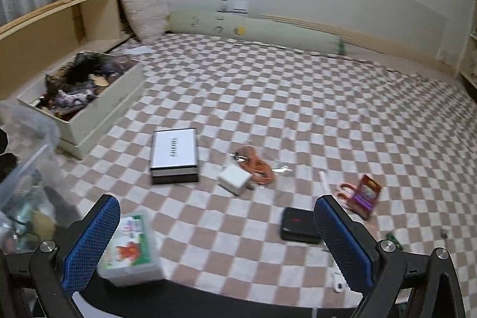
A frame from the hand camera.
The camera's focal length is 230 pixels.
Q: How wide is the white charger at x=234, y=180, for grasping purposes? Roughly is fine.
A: About 5 cm
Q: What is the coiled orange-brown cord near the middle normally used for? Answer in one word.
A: Connecting
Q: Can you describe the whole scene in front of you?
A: I'm looking at a surface with a brown and white checked pattern, with various small items spread across it. There is a white and black box, a small white block, a coiled orange-brown cord, a black case and a red packet, with an open box of assorted items at the far left. My two gripper fingers, with blue pads, are visible at the bottom.
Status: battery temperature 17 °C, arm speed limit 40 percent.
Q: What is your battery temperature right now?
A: My battery temperature is 17 °C.
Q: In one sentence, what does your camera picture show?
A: It shows assorted small objects scattered on a checked surface, with open containers on the left and my gripper fingers in the foreground.
